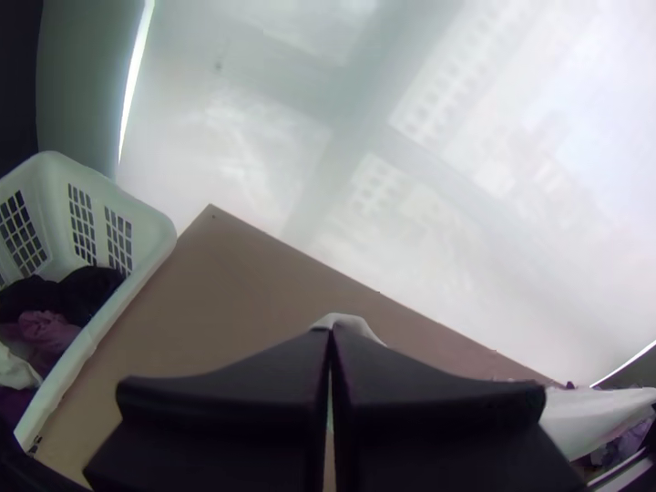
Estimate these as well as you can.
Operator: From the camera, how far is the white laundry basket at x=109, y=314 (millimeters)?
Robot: 304 mm.
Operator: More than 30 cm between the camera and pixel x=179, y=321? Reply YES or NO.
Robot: YES.
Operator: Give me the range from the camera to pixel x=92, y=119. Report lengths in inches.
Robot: 26.7 in.
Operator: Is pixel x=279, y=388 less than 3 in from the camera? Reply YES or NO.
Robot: YES.
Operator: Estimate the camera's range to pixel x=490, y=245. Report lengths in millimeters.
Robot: 702 mm.
